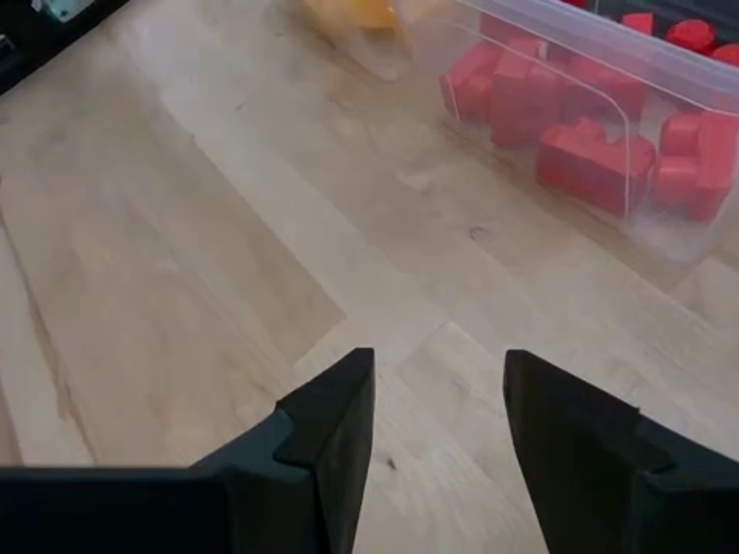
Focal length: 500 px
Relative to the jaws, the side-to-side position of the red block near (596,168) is 0.100 metres to the right.
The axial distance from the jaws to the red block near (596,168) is 0.183 metres.
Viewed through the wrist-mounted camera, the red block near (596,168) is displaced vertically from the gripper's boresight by 0.017 metres up.
